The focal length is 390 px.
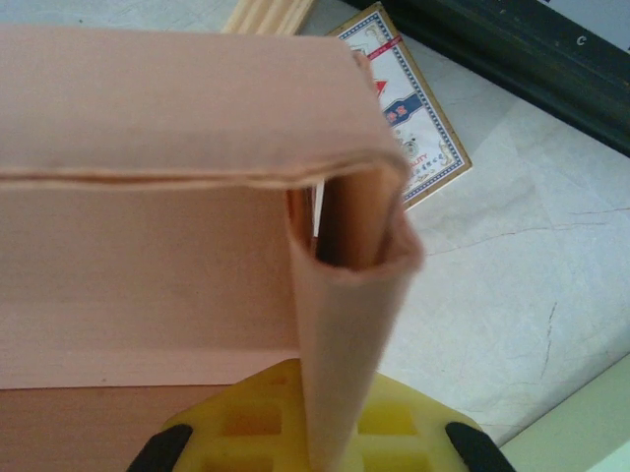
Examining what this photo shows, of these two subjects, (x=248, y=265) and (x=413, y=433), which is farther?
(x=248, y=265)

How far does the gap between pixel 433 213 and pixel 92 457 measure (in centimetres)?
17.8

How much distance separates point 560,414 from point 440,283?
0.109m

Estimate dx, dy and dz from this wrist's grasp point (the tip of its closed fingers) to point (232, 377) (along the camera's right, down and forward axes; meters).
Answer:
(-0.024, 0.005, 0.017)

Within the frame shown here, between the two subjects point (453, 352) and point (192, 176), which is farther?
point (453, 352)

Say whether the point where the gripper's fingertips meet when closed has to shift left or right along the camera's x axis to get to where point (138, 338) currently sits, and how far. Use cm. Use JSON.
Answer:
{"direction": "left", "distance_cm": 4.6}

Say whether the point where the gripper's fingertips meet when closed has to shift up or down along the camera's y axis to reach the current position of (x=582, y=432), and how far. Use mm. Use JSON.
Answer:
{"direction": "down", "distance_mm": 79}

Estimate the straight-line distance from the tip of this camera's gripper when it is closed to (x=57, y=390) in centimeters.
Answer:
8.0

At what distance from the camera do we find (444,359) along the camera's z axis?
0.711ft

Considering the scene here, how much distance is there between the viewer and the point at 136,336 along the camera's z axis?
99mm

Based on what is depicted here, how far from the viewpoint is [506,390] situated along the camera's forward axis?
0.222 metres

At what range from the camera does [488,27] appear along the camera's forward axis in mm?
160

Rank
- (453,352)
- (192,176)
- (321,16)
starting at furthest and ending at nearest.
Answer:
1. (453,352)
2. (321,16)
3. (192,176)

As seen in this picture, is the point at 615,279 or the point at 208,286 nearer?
the point at 208,286

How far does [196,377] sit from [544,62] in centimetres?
18.6

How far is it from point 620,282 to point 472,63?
0.150 meters

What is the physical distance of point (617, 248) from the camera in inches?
8.44

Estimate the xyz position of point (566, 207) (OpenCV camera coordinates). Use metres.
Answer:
(0.140, -0.016, 0.210)

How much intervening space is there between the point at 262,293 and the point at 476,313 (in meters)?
0.165

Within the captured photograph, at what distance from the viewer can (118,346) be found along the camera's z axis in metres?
0.102

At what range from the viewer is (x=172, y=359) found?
0.105 meters

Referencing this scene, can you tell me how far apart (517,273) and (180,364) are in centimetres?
18.5

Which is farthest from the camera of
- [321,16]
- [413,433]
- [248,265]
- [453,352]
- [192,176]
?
[453,352]

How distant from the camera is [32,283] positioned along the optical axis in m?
0.090

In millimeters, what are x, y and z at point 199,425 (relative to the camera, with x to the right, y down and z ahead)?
(-18, 31, 64)

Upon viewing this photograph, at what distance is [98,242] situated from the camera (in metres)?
0.080

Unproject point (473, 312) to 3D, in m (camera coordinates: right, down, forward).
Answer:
(0.091, 0.042, 0.214)
